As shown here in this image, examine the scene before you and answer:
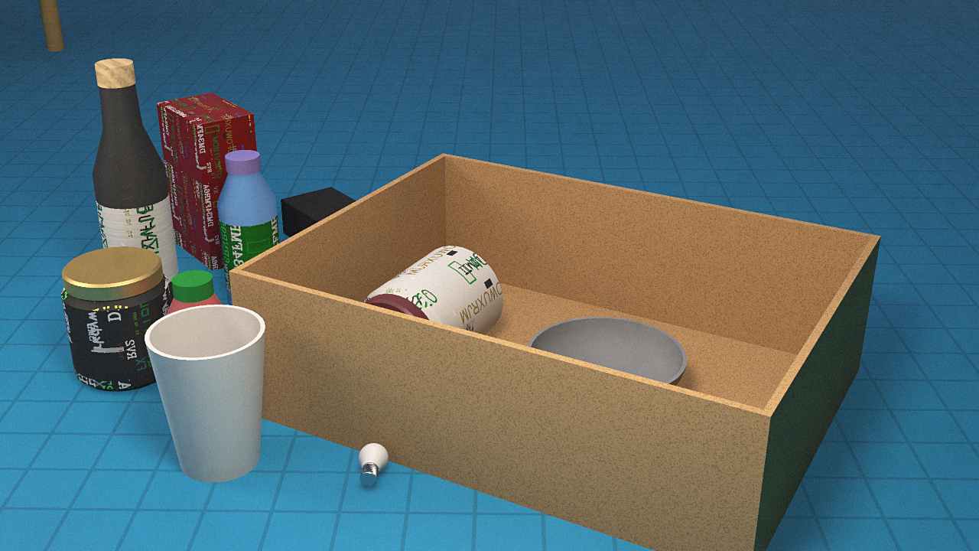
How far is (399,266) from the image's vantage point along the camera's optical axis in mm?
1017

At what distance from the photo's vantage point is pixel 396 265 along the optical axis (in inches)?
39.82

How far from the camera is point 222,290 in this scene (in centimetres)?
106.1

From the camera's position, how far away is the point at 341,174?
135.0cm

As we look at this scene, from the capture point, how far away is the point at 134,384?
889 millimetres

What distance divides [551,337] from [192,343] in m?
0.29

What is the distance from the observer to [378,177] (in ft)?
4.40

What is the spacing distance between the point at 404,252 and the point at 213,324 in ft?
0.83

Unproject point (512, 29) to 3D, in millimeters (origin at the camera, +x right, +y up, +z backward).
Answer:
(42, 446, -2040)

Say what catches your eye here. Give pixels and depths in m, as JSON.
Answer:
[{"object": "box", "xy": [200, 166], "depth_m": 1.053}, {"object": "bottle", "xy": [130, 172], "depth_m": 0.929}]

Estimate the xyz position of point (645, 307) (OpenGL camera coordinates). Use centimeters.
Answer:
(13.9, -2.8, -100.2)

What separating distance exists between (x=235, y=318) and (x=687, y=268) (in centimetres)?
39.1

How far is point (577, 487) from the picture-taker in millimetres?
732

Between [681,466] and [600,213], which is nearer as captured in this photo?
[681,466]

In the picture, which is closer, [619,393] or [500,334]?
[619,393]

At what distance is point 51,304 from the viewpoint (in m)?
1.03

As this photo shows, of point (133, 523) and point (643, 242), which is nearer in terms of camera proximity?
point (133, 523)

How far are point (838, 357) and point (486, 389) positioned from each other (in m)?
0.27
